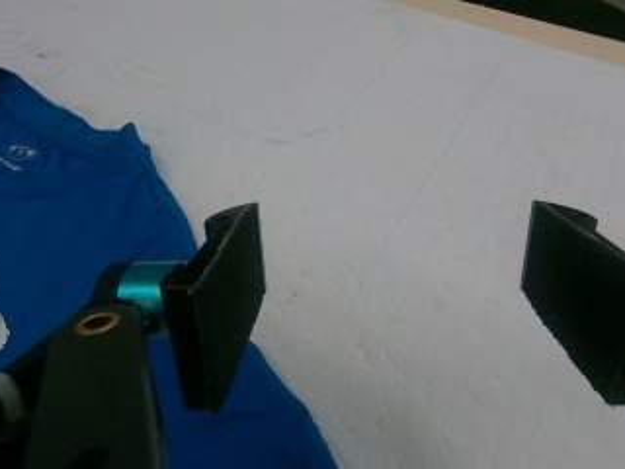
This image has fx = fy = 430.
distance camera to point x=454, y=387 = 16.1 centimetres.
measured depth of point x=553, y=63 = 29.6 centimetres.
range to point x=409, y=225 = 21.2 centimetres.
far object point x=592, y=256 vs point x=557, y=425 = Point x=557, y=425.
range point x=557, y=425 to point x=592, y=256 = 10.3 centimetres.
